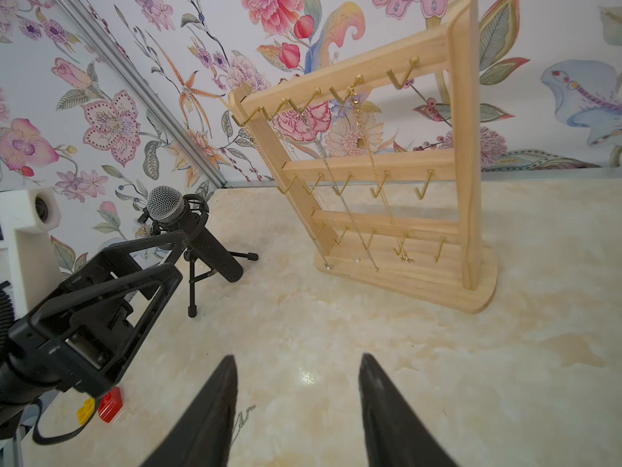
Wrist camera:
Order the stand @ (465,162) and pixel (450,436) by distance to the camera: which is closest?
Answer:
the stand @ (465,162)
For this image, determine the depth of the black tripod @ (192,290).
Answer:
51.5 cm
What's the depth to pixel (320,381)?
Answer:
34.2 cm
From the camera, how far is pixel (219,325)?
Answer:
47.8 cm
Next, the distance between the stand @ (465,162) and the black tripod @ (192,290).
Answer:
49.9 cm
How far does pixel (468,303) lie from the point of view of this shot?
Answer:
30.9 cm
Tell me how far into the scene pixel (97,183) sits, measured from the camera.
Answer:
63.4 cm
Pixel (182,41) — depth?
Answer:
50.8 cm
